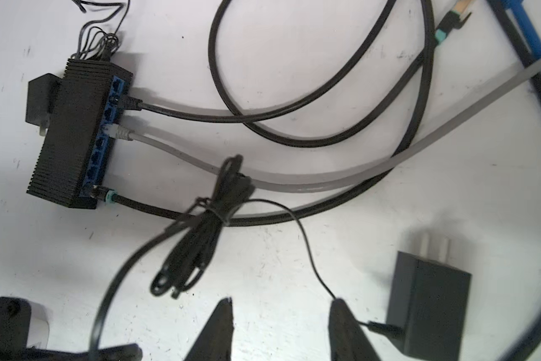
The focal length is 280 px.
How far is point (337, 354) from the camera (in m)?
0.08
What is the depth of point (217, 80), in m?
0.27
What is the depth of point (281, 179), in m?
0.23
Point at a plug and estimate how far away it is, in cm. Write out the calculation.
Position in the image: (429, 294)
Edges: (415, 357), (443, 237)
Span in pixels = √((443 − 415)² + (357 − 237)²) = 123 px
Real span ≈ 7.1 cm
Depth = focal length × real span ÷ span in pixels = 280 × 7.1 ÷ 123 = 16.2 cm
